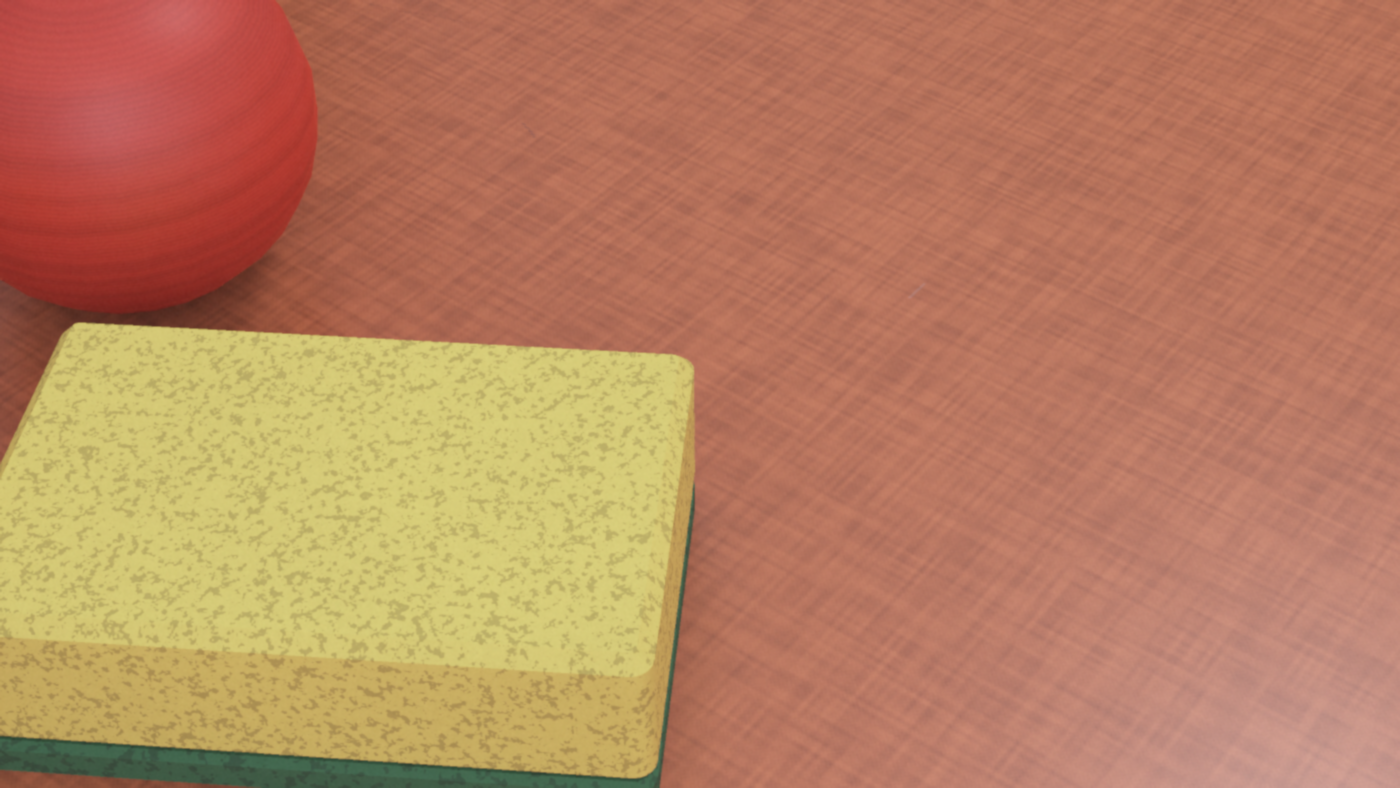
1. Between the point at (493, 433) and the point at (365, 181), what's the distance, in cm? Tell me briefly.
Around 10 cm.
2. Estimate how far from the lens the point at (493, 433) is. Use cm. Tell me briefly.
Close to 27 cm.
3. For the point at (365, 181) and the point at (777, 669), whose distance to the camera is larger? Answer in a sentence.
The more distant is the point at (365, 181).
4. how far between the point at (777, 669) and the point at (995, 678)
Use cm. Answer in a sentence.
I get 3 cm.
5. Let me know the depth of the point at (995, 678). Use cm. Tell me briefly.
Around 28 cm.
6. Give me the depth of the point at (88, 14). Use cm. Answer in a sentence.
I'd estimate 30 cm.
